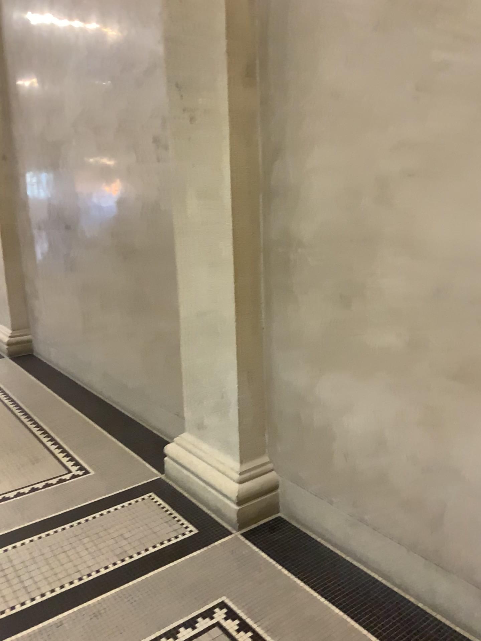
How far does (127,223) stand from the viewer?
369 cm

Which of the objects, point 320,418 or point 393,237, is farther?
point 320,418

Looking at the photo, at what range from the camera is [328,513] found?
2477mm

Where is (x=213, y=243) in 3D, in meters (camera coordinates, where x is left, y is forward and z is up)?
(0.14, 2.59, 0.37)

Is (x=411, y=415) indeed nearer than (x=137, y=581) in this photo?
Yes

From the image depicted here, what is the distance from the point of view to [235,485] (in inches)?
105

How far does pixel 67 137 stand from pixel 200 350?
253 centimetres

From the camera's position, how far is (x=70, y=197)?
450 cm

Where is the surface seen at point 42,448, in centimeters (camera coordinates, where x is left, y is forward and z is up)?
(135, 362, -88)

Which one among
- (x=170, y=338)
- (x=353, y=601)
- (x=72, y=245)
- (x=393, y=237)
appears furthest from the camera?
(x=72, y=245)

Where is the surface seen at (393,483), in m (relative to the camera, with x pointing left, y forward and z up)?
(-0.61, 2.14, -0.66)

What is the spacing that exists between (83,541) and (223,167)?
1892 mm

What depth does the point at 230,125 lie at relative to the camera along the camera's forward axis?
2.38 m

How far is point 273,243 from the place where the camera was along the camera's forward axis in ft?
8.26

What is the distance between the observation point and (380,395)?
2.12 m

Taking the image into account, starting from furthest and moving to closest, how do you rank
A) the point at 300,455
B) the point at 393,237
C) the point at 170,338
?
the point at 170,338 → the point at 300,455 → the point at 393,237

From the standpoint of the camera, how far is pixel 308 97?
7.22 feet

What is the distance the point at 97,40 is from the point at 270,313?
2435 mm

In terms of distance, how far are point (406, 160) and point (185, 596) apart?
1902 millimetres

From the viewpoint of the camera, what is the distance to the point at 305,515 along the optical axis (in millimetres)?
2609

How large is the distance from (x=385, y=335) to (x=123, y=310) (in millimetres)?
2388

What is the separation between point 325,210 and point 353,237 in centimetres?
19

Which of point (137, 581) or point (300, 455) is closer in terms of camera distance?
point (137, 581)
